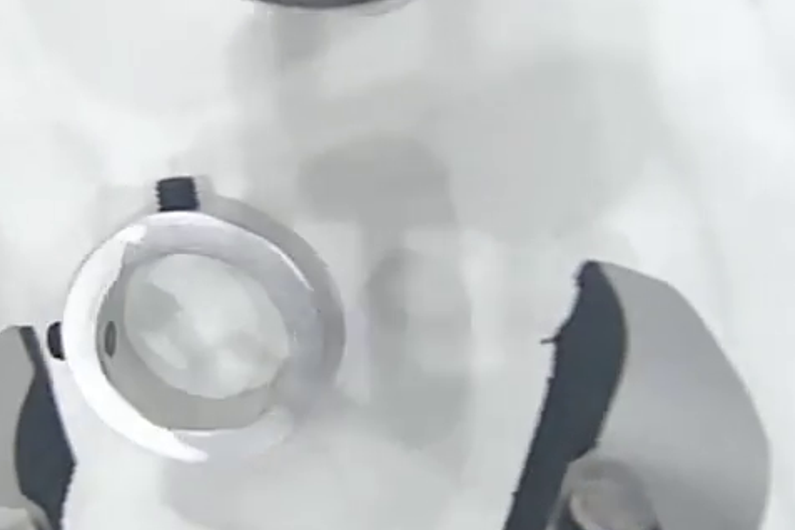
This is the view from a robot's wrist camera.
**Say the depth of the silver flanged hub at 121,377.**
16.1 cm

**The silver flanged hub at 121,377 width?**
5.0 cm

